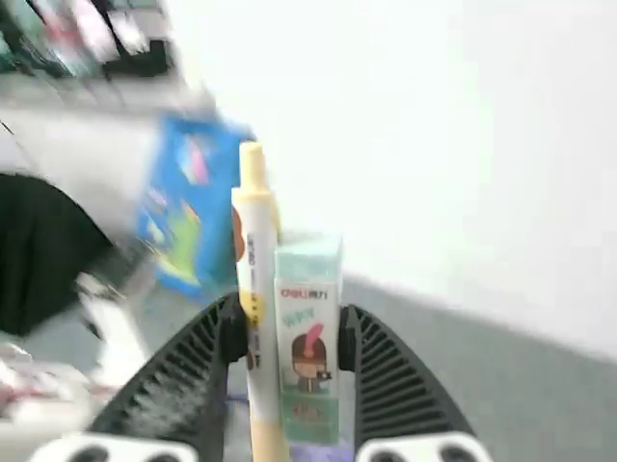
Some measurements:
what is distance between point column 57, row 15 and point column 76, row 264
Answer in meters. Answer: About 0.621 m, straight-line.
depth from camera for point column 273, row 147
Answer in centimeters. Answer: It's 69.6 cm away.
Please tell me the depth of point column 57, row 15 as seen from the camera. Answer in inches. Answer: The depth is 41.7 in.
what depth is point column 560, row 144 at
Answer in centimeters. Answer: Around 44.4 cm.
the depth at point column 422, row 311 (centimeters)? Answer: Roughly 61.3 cm.
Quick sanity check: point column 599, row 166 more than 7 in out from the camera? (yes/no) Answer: yes
